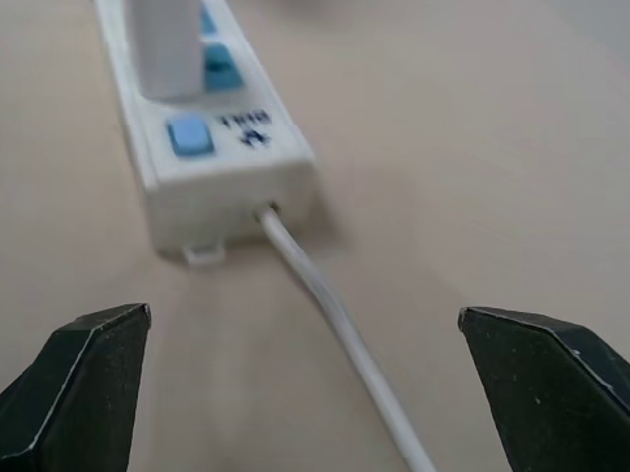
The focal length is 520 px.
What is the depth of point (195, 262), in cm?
19.1
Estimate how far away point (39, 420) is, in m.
0.061
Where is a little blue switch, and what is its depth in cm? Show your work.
Pixel: (189, 137)
Edges: (170, 142), (209, 130)
Size in the image = sqrt((209 - 170)^2 + (142 - 130)^2) = 41 px
Actual size: about 1.4 cm
Depth = focal length * actual size / size in the image = 520 * 1.4 / 41 = 17.8 cm
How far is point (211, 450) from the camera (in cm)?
14.2
